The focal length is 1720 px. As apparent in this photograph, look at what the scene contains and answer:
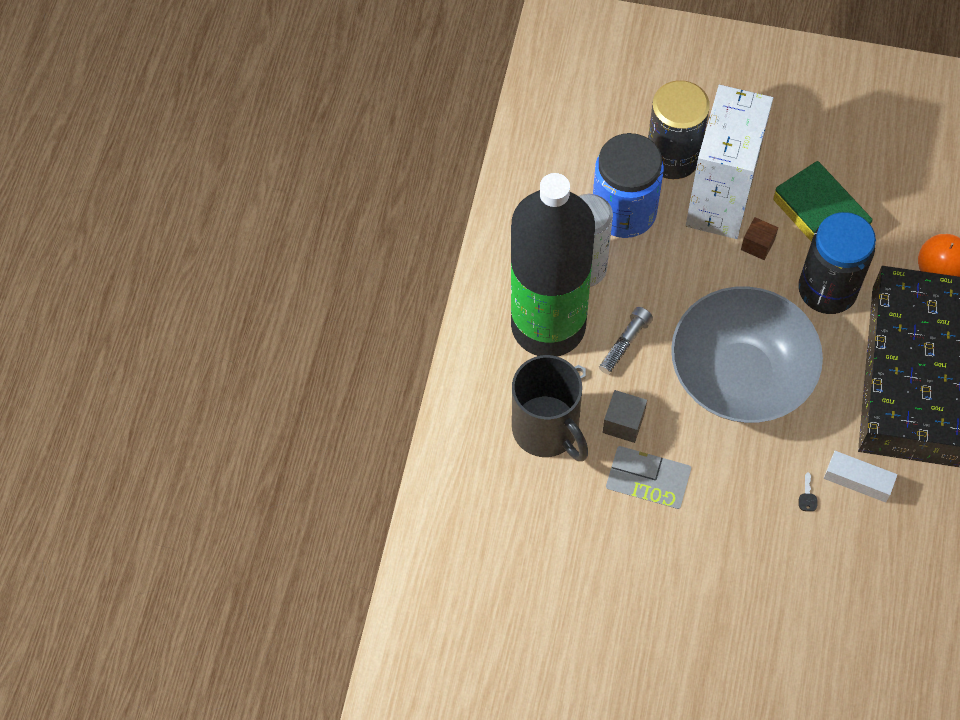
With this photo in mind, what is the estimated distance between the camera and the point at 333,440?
281.3 cm

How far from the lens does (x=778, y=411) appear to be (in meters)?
1.927

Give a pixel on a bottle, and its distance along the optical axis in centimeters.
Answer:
(551, 268), 179.4 centimeters

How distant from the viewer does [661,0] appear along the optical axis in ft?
10.422

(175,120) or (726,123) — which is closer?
(726,123)

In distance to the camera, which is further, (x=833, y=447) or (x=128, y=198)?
(x=128, y=198)

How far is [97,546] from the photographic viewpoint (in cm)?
274.1

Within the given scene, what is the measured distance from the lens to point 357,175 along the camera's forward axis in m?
3.027

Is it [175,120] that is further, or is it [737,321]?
[175,120]

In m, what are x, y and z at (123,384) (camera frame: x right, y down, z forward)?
(-0.593, 0.041, 2.861)

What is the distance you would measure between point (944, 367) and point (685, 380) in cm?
28.7

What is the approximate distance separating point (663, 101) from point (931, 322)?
39.6 cm

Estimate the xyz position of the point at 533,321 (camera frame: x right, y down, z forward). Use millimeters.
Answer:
(60, -43, 1916)

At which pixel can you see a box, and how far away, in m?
(728, 161), 1.918 m

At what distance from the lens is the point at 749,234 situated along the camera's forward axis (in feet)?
6.630

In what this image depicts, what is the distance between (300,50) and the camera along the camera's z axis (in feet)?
10.307

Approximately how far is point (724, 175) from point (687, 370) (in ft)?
0.736

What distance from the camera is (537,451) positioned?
1926 millimetres

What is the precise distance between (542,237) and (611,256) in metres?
0.296
